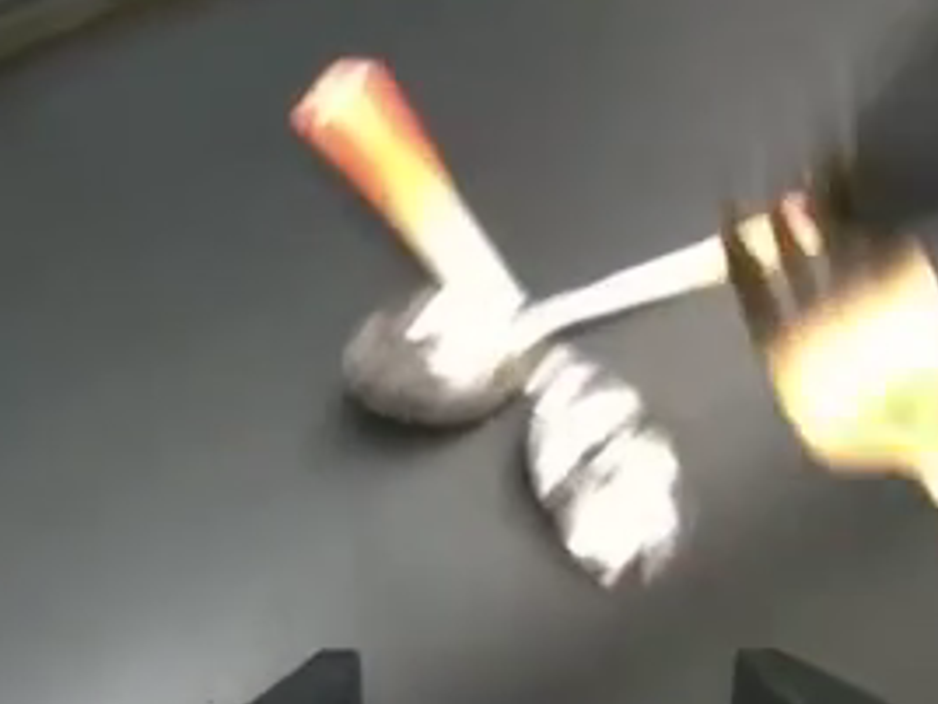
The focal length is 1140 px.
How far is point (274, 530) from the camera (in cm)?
32.5
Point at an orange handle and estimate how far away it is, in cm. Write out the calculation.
Location: (355, 120)
Opposite edges: (323, 79), (519, 289)
Size in the image = √((519 - 323)² + (289 - 79)²) = 287 px
Real size ≈ 10.0 cm
Distance = focal length × real size / size in the image = 1140 × 10.0 / 287 = 39.7 cm
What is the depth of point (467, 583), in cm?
33.4
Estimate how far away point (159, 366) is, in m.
0.336
